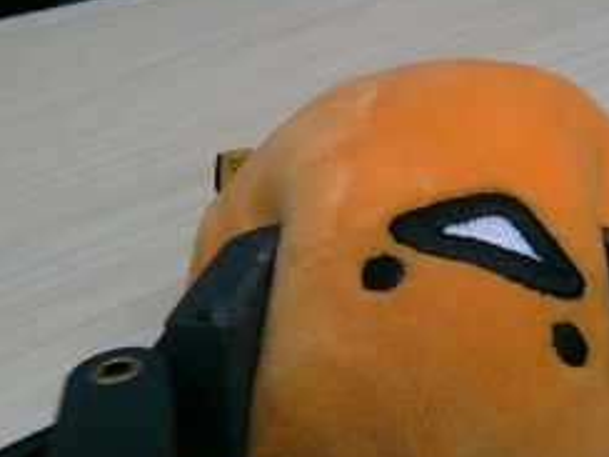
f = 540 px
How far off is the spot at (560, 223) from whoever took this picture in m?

0.085

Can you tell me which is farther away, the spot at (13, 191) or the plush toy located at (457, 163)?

spot at (13, 191)

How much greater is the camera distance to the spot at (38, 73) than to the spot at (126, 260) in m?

0.108

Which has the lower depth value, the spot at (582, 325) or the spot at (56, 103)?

spot at (582, 325)

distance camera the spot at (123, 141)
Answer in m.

0.276

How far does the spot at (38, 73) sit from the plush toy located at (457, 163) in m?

0.304

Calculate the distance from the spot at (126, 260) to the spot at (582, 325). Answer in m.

0.180

